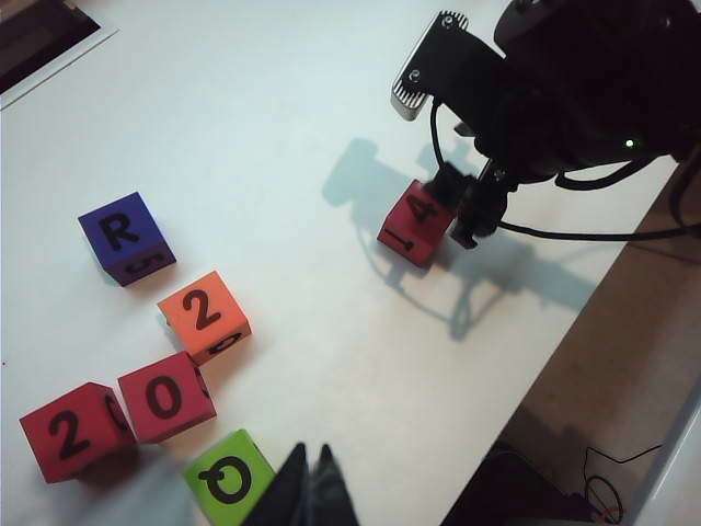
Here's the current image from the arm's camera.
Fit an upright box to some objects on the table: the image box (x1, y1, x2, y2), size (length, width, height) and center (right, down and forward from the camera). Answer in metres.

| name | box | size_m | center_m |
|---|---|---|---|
| blue letter block | [79, 193, 176, 286] | [0.056, 0.050, 0.051] | [-0.186, -0.016, 0.430] |

